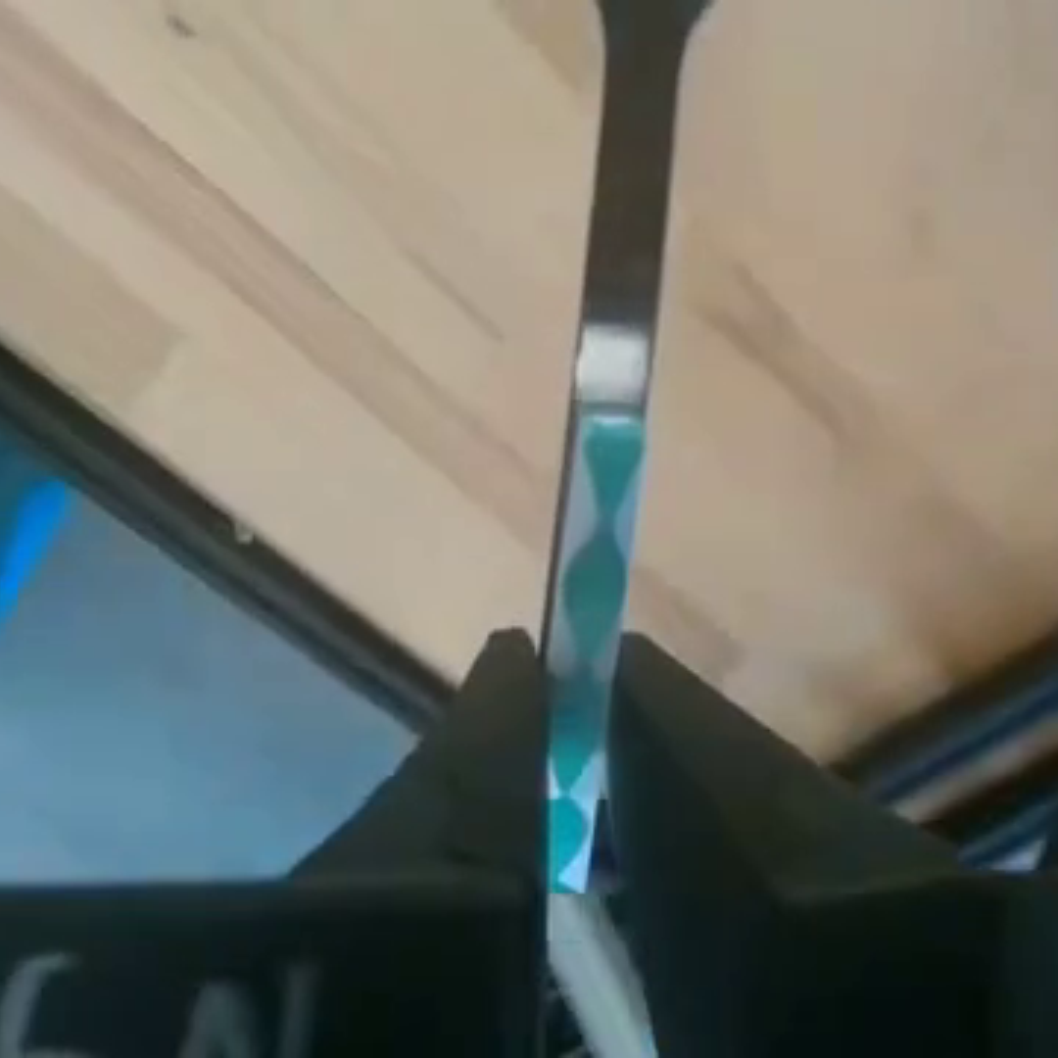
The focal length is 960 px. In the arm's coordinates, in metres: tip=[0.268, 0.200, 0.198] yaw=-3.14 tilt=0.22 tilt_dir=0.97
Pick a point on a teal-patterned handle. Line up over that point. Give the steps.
Teal-patterned handle: pixel (589, 689)
Going straight down, the gripper lands at: (609, 244)
Error right in the picture ≈ 0.001 m
Error up in the picture ≈ 0.009 m (as if seen from straight overhead; perspective puts the point's pixel below the landing spot)
Picture right, in the arm's axes = (cos(yaw), sin(yaw)) = (cos(-3.14), sin(-3.14)) = (-1.000, -0.002)
Picture up, in the arm's axes = (-sin(yaw), cos(yaw)) = (0.002, -1.000)
Move = error right * picture right + error up * picture up = 0.001 * (-1.000, -0.002) + 0.009 * (0.002, -1.000) = (-0.001, -0.009) m
Target = tip + move = (0.268, 0.200) + (-0.001, -0.009) = (0.267, 0.191) m
Length of the move = sqrt((-0.001)^2 + (-0.009)^2) = 0.009 m
Lined up to begin with (within 0.02 m)? 0.009 < 0.02, so yes
